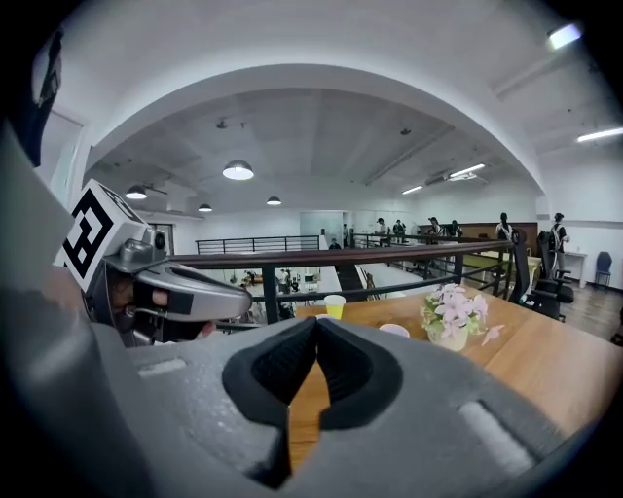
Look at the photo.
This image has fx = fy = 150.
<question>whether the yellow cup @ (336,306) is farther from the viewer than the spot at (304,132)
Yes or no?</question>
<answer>No</answer>
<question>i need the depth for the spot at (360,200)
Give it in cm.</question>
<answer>564.0 cm</answer>
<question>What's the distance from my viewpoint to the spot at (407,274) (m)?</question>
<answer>3.283 m</answer>
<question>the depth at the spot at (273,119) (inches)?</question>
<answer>93.5 in</answer>
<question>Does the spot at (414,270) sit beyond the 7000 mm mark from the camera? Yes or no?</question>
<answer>No</answer>
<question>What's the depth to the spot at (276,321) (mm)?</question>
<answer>722 mm</answer>
